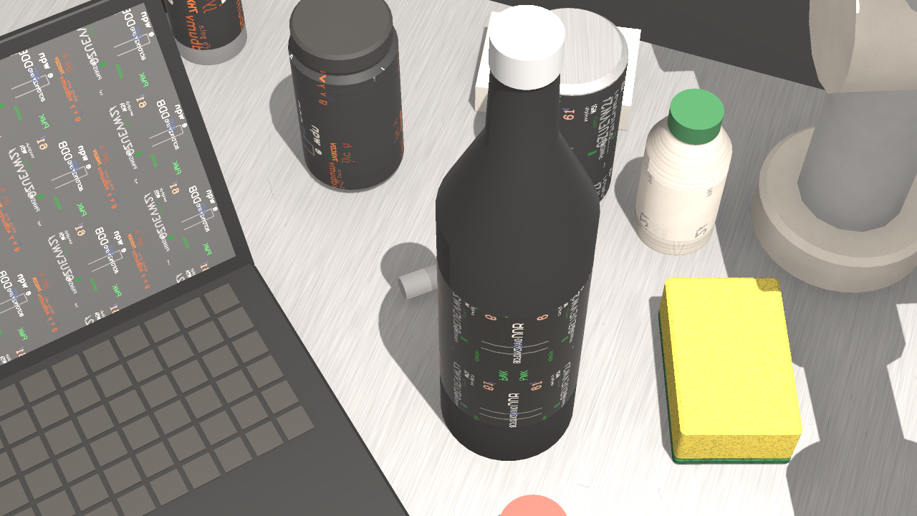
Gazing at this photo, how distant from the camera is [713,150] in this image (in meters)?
0.80

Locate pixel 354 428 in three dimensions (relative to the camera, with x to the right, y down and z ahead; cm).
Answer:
(-5.7, 9.5, 78.3)

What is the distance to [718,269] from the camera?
2.808ft

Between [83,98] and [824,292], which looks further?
[824,292]

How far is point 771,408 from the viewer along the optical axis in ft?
2.49

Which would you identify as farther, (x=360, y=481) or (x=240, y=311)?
(x=240, y=311)

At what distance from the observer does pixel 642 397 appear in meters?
0.81

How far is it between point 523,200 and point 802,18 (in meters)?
0.73

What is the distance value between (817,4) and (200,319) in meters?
0.39

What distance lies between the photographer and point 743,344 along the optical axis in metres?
0.78

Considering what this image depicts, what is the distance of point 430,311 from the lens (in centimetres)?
83.9

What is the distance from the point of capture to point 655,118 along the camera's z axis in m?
0.92

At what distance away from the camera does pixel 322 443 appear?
0.78 meters

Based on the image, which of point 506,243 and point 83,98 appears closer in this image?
point 506,243

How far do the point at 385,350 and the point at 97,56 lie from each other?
23.2cm

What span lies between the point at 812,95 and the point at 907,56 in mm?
243

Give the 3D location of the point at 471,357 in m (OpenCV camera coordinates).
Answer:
(0.006, 0.049, 0.703)
